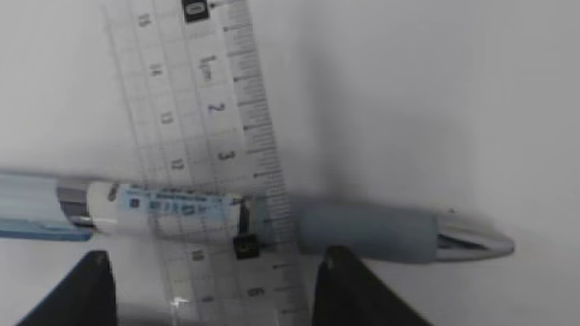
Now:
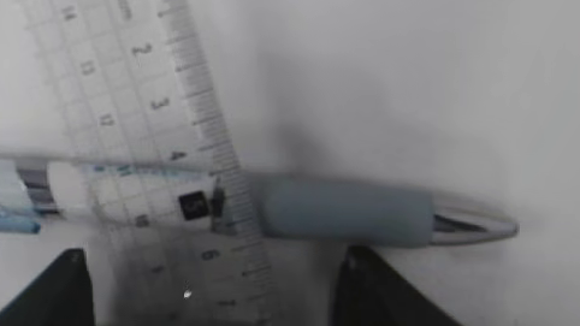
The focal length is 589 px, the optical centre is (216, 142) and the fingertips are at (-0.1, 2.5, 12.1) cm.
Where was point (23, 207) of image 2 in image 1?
[58, 220]
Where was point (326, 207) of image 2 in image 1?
[346, 227]
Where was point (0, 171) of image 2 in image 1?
[39, 189]
